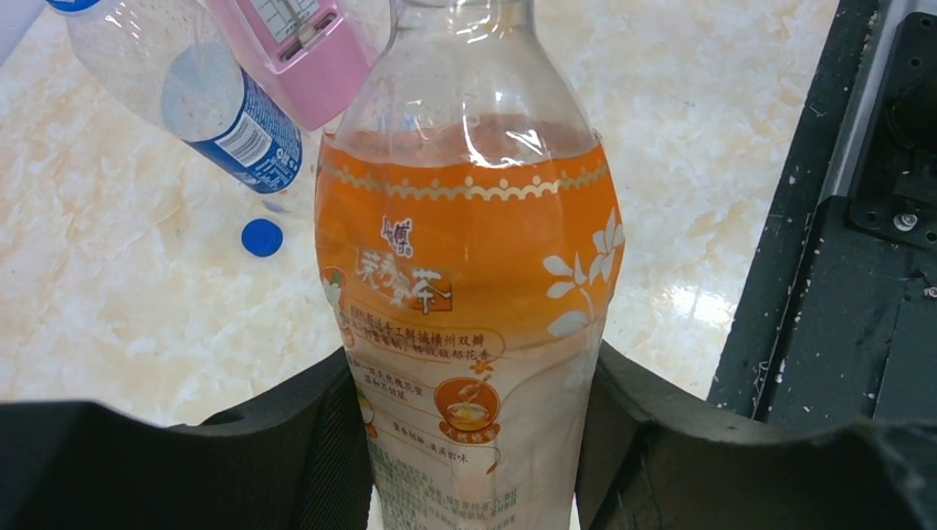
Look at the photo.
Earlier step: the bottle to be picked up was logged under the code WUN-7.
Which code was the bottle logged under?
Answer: WUN-7
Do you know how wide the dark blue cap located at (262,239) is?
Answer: 3.2 centimeters.
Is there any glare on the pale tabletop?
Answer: Yes, a bright reflection
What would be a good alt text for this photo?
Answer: A black gripper holds a clear bottle with an orange label above a pale marbled surface.
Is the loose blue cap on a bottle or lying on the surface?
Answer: Lying on the surface
